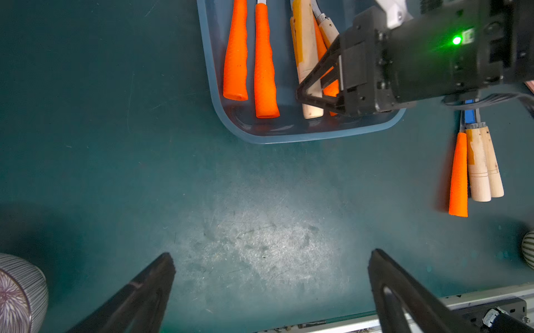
Sighting down the gripper, is the dark blue tub at x=260, y=138 within 47 mm of that line? Answer: yes
tcp to the dark blue tub at x=260, y=138 along the approach axis, how far Answer: 122 mm
